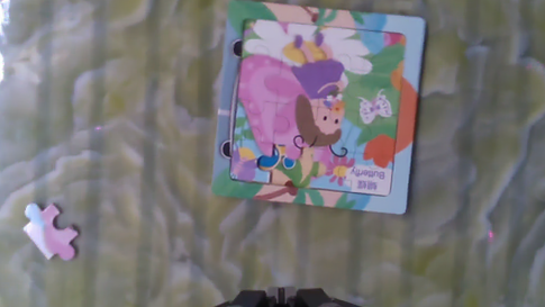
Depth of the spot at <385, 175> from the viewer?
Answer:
approximately 0.379 m
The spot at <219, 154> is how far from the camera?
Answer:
approximately 0.384 m
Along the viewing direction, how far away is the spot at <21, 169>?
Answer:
approximately 0.392 m
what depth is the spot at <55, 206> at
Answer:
approximately 0.391 m
